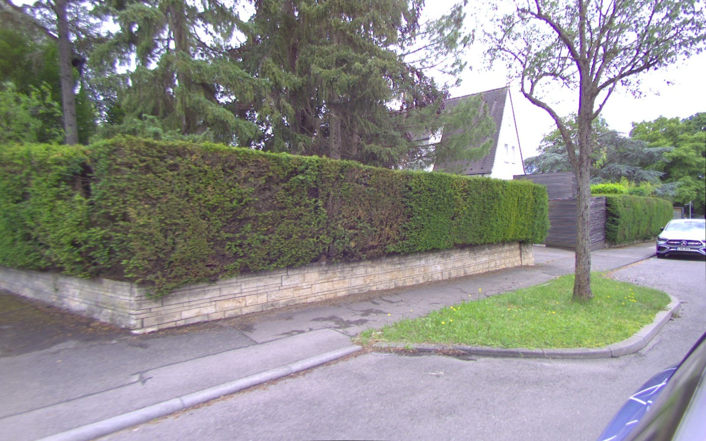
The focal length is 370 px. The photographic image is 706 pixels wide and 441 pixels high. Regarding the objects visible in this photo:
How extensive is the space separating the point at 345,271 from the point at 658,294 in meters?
5.72

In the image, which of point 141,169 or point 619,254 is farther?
point 619,254

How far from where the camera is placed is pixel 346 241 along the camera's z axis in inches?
245

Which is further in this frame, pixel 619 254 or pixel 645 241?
pixel 645 241

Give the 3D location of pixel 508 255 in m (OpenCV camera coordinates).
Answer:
(4.76, 1.11, 10.83)

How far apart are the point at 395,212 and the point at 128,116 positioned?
5.19m

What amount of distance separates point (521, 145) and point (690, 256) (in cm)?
1690

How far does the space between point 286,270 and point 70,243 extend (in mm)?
2861

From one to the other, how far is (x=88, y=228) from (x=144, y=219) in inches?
35.7

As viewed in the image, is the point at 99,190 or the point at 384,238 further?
the point at 384,238

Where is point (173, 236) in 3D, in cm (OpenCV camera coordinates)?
(-212, 24, 443)

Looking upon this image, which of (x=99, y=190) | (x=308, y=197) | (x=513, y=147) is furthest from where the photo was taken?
(x=513, y=147)

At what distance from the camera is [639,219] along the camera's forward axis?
773 inches

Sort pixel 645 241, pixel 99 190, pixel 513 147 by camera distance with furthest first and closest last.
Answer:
pixel 513 147, pixel 645 241, pixel 99 190

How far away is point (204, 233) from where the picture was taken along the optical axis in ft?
15.2

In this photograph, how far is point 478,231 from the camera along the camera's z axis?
29.2 ft

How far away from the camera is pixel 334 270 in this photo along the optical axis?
21.0ft

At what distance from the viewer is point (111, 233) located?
171 inches

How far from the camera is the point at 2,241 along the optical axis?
5.42 metres

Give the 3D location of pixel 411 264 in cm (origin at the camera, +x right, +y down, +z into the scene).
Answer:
(135, 98, 782)

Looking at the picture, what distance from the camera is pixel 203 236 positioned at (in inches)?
183

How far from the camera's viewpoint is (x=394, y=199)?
6.90 m

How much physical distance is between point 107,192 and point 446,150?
11.9m
